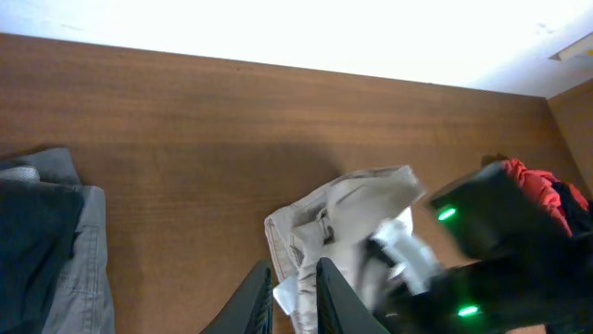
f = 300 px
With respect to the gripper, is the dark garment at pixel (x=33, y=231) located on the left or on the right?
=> left
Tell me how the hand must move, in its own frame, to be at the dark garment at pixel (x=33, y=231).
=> 22.5cm left, 8.9cm down, 13.4cm forward
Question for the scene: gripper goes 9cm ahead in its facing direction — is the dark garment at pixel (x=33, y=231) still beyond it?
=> yep
